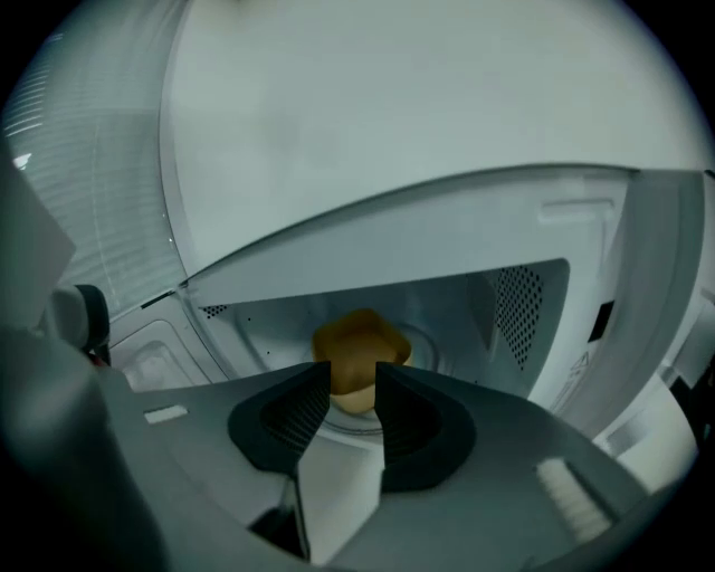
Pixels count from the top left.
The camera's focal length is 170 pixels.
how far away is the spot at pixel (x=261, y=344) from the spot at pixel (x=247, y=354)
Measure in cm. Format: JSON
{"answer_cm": 3.0}

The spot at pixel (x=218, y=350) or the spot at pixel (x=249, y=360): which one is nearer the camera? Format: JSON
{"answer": "spot at pixel (x=218, y=350)"}

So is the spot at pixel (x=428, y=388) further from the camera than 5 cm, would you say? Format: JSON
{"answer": true}

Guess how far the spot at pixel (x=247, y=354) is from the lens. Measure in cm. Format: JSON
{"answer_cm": 20.7}

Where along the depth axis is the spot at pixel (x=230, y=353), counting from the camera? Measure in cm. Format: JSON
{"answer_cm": 18.4}

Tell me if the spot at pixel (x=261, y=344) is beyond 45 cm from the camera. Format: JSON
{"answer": false}

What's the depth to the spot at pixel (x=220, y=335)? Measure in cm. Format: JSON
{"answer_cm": 17.4}

